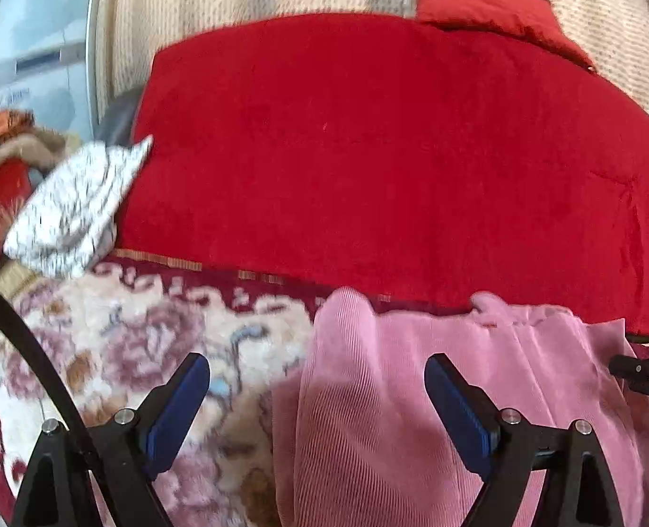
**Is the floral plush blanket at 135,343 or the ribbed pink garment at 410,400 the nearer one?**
ribbed pink garment

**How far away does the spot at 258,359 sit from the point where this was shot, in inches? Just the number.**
9.7

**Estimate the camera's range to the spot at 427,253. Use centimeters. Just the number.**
37.1

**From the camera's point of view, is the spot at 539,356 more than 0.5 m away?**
nope

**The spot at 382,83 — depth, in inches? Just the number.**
15.6

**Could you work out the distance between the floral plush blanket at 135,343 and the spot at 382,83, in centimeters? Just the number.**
50.3

